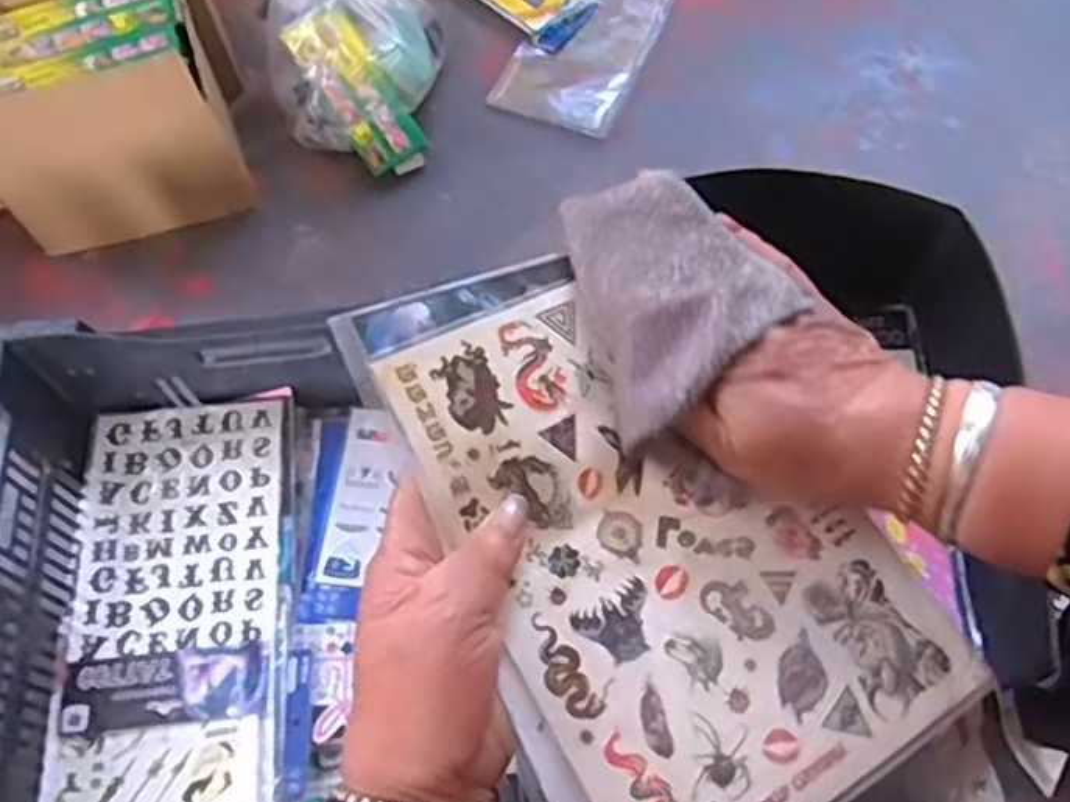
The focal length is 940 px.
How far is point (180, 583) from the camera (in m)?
0.783
